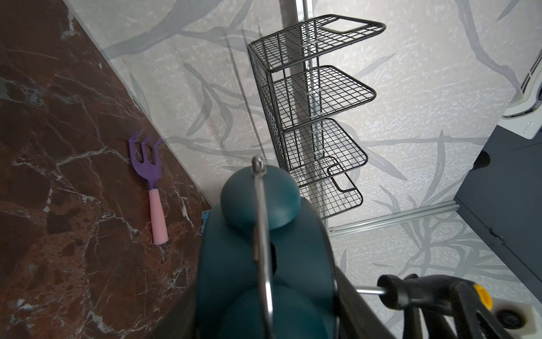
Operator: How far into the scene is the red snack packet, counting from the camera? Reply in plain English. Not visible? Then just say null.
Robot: null
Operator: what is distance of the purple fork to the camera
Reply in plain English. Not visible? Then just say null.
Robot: Maybe 384 mm.
